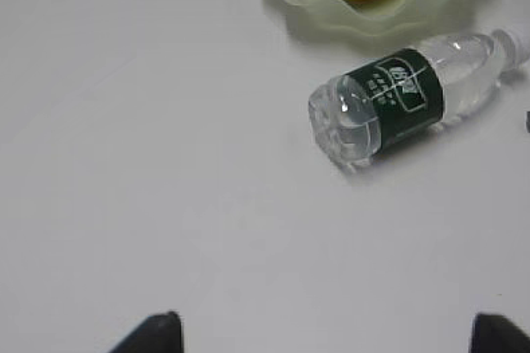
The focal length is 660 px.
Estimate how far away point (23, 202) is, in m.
0.458
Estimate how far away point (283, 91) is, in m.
0.520
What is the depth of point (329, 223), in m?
0.432
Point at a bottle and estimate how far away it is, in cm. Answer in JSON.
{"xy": [440, 79], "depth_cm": 44.8}
